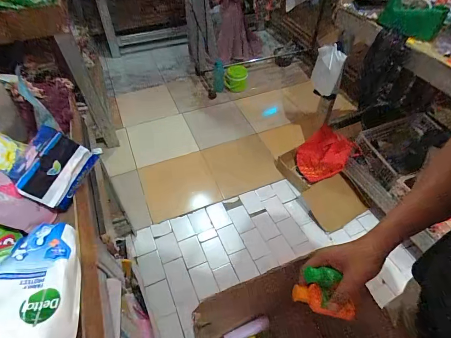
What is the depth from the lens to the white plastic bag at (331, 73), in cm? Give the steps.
Opposite edges: (335, 43), (318, 95)
Real span parallel to the image plane: about 26.5 cm
Apparent span = sqrt((335 - 318)^2 + (95 - 43)^2) = 55 px
Focal length: about 280 px
Distance = focal length * real span / apparent span = 280 * 26.5 / 55 = 134.9 cm
